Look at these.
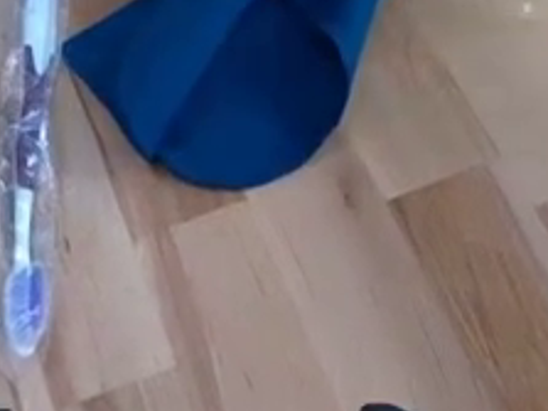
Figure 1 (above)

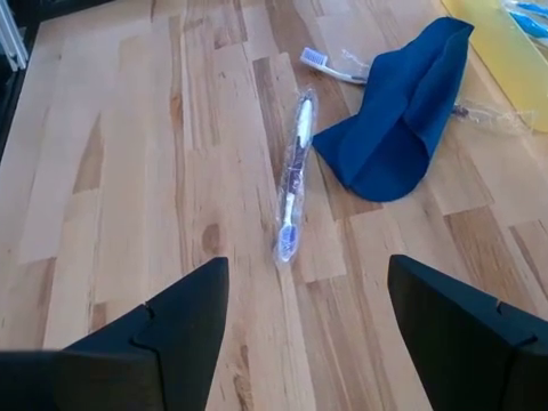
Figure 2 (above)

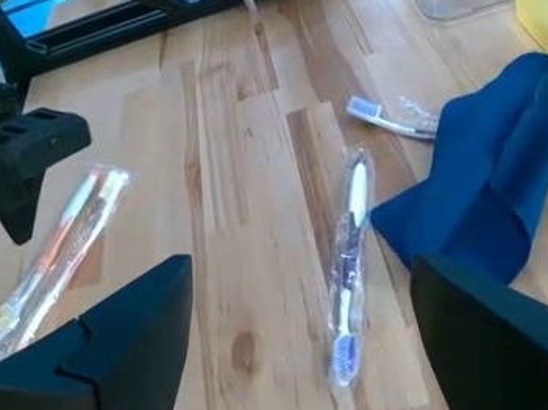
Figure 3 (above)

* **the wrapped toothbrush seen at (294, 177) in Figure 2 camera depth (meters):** 0.337
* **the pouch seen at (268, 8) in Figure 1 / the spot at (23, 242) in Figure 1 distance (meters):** 0.127
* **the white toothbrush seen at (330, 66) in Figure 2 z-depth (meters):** 0.413
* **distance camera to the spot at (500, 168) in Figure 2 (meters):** 0.314
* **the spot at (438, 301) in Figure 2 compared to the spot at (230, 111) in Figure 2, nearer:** spot at (438, 301) in Figure 2
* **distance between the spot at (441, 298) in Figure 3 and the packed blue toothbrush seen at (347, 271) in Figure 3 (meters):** 0.269
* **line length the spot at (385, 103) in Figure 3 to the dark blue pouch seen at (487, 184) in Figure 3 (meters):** 0.138
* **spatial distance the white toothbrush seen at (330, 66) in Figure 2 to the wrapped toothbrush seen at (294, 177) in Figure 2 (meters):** 0.157
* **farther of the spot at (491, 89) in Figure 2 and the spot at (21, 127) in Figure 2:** spot at (21, 127) in Figure 2
